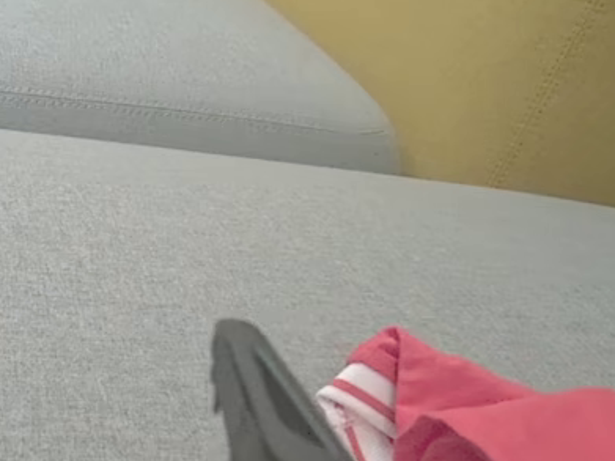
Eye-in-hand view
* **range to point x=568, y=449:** 9.4 inches
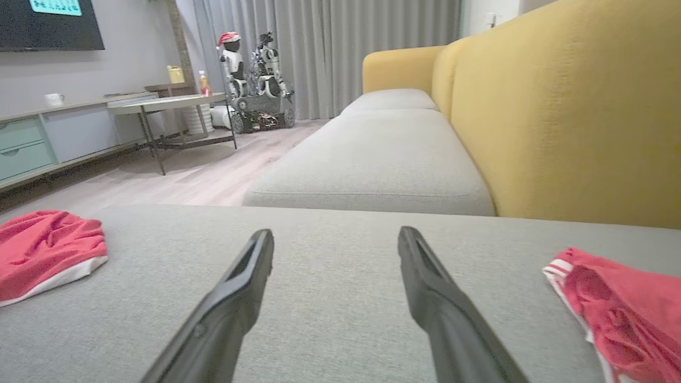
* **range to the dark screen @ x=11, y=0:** 71.0 inches
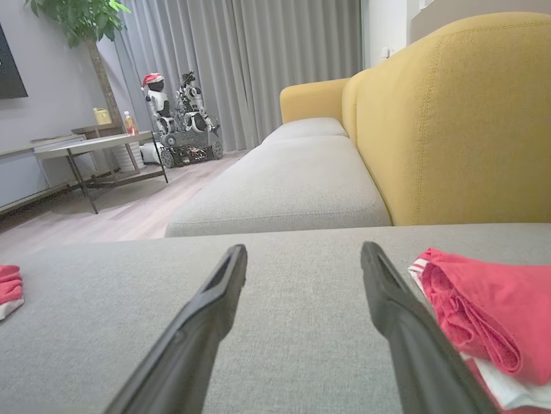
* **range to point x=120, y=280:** 15.4 inches
